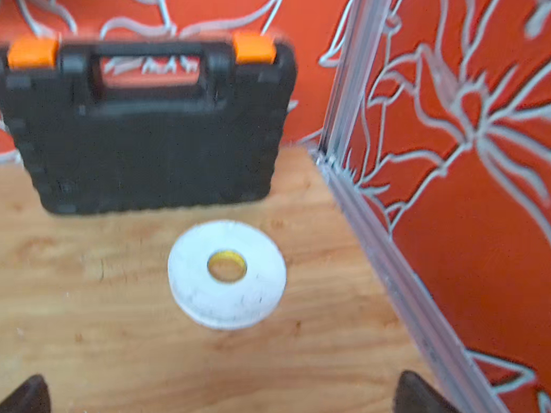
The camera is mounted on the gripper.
the tool case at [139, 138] left or right of hand ... left
forward reach from fingertips to the tool case ... 270 mm
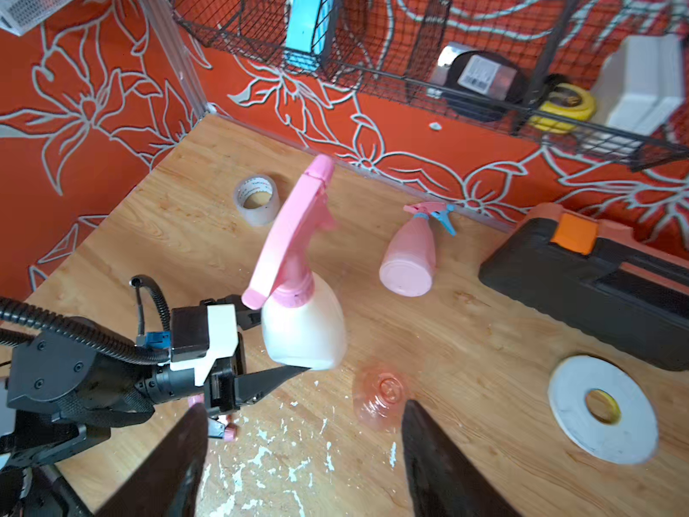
the pink bottle at [408, 258] left or right of hand ... right
forward reach from fingertips to the all-pink spray nozzle at [296, 233] ... 82 mm
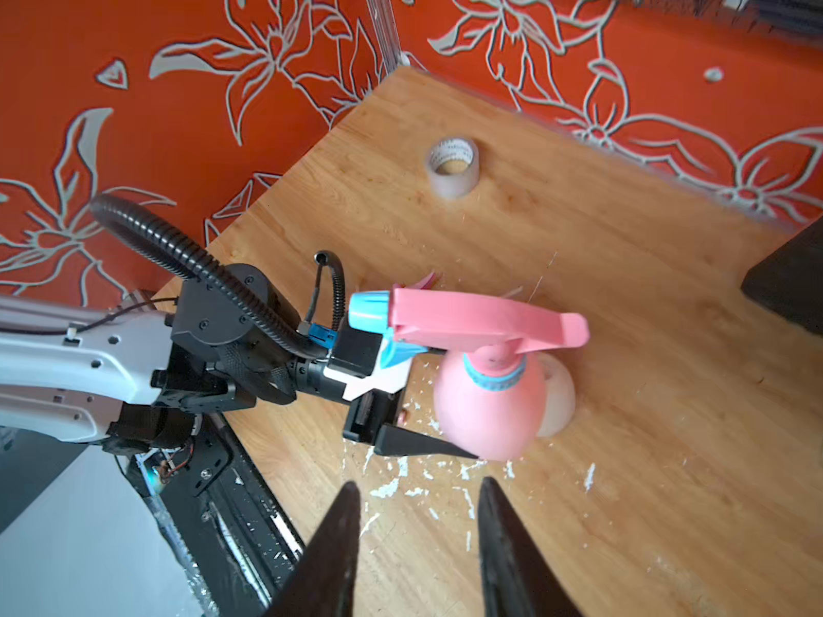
the pink-and-blue nozzle left or right of hand ... right
forward reach from fingertips to the pink-and-blue nozzle ... 58 mm
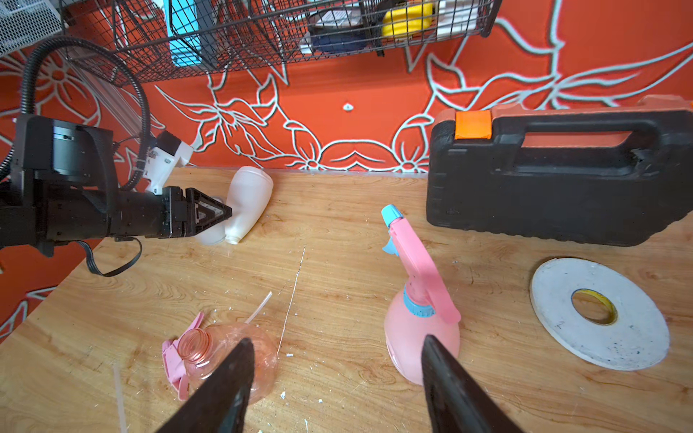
the pink spray bottle left or right of hand ... right
forward reach from fingertips to the pink spray bottle ... 94 mm
